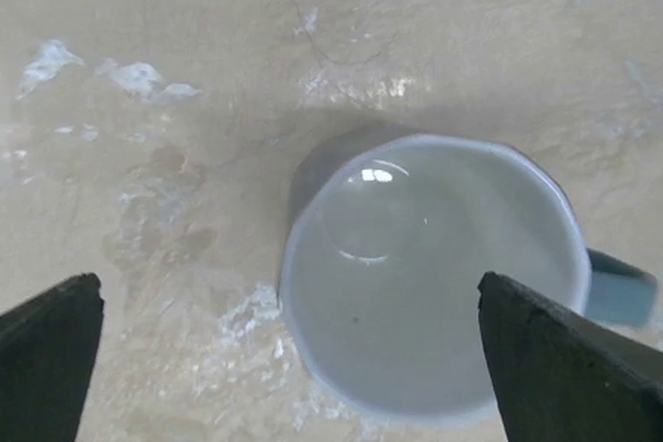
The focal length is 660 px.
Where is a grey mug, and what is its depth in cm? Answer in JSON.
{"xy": [427, 275], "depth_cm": 28.2}
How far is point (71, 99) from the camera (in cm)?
27.0
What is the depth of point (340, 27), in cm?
27.0
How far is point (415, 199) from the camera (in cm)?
28.5
